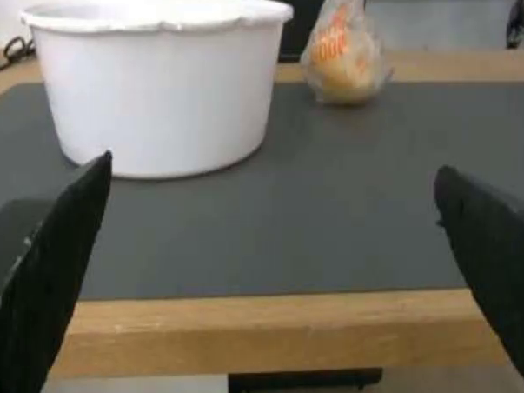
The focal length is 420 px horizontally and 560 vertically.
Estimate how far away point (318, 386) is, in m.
1.28
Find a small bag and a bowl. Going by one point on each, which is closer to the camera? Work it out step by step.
Small bag: pixel (344, 44), depth ~ 45.7 cm
Bowl: pixel (157, 83), depth ~ 29.9 cm
Comparison: 29.9 < 45.7
Closer: bowl
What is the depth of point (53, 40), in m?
0.30
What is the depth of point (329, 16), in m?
0.47
